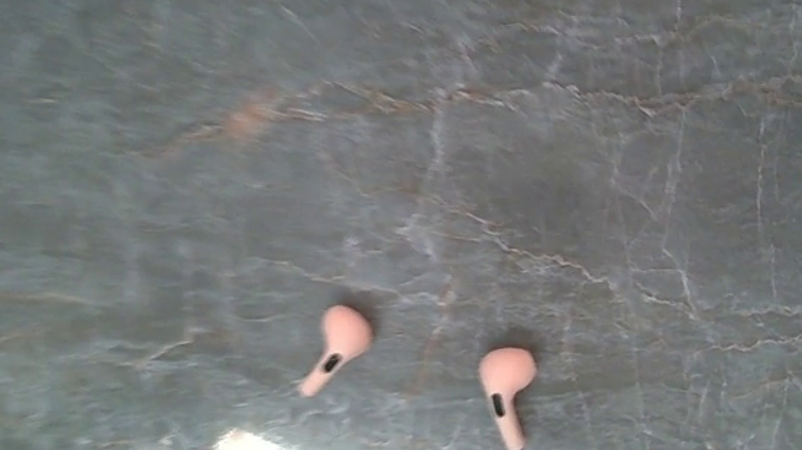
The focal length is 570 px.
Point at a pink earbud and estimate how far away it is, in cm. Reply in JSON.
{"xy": [507, 368], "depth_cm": 16.4}
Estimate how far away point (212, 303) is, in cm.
18.8
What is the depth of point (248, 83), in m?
0.178
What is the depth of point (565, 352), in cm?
17.2
